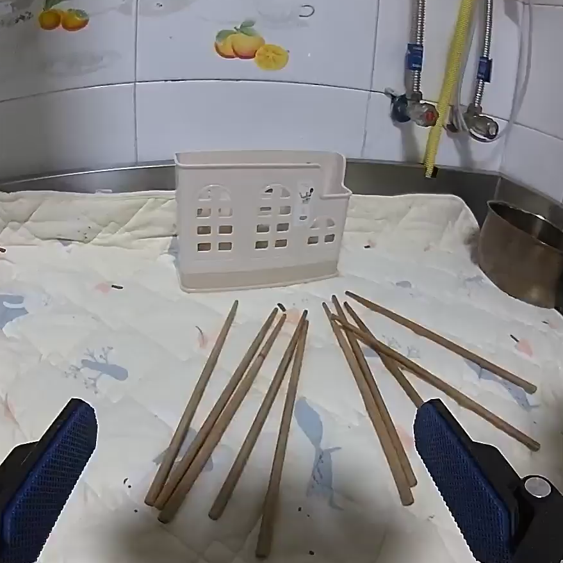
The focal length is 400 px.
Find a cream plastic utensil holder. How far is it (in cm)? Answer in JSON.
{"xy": [260, 220], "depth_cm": 40.5}
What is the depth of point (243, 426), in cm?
28.3
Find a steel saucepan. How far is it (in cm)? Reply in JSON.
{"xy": [527, 255], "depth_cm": 42.1}
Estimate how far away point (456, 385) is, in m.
0.32
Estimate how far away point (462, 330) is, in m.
0.40
